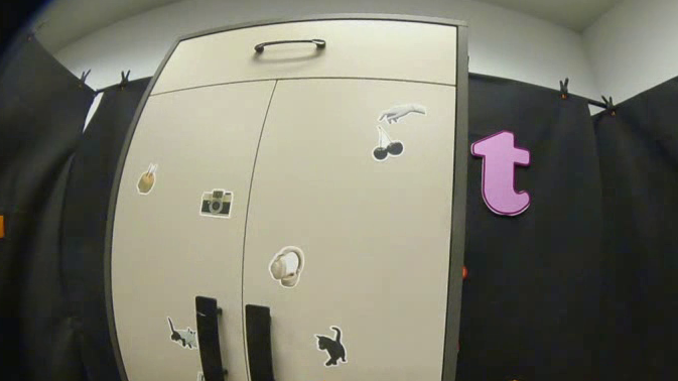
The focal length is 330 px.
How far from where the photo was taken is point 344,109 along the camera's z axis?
0.399 m

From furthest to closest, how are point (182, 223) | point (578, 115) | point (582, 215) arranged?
point (578, 115)
point (582, 215)
point (182, 223)

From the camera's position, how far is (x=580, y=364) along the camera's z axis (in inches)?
23.69

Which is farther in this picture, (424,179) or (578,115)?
(578,115)

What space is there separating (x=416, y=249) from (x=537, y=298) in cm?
62.8

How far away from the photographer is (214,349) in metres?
0.290

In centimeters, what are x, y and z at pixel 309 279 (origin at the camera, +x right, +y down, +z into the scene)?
(-3.5, 10.9, 34.1)

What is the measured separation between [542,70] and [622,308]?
1869 mm

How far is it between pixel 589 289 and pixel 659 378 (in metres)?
0.400

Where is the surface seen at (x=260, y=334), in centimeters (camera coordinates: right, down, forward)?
(-9.1, 16.2, 29.9)

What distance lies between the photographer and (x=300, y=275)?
1.124 feet

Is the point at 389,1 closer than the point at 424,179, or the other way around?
the point at 424,179

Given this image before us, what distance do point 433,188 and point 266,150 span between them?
0.209 metres

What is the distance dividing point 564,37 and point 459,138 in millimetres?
2611

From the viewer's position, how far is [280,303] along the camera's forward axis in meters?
0.334

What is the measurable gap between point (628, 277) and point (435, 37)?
903 mm

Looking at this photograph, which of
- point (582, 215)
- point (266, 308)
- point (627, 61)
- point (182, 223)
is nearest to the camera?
point (266, 308)

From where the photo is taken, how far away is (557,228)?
774mm

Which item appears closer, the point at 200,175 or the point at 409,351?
the point at 409,351

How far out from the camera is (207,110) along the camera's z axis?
419 mm

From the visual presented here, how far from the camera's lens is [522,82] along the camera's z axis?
3.497 ft

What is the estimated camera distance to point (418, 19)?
44.6cm

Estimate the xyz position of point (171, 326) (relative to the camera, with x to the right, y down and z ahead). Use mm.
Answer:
(-231, 179, 342)
